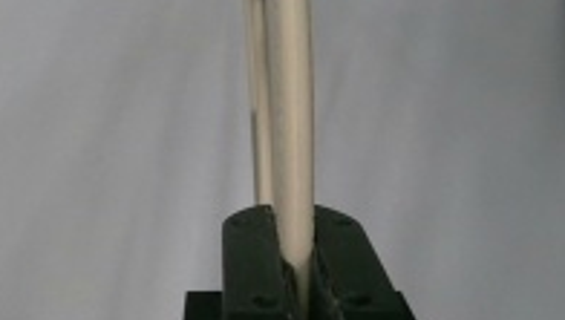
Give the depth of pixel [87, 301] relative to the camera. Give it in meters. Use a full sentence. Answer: The depth of pixel [87, 301] is 0.222 m.
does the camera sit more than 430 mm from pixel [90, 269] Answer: nope
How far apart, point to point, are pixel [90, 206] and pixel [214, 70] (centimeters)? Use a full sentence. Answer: The 3D distance between pixel [90, 206] and pixel [214, 70] comes to 8.3 cm.
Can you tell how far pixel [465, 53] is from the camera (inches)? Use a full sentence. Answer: The camera sees pixel [465, 53] at a depth of 11.3 in.
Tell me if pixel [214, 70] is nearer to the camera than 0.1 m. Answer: nope
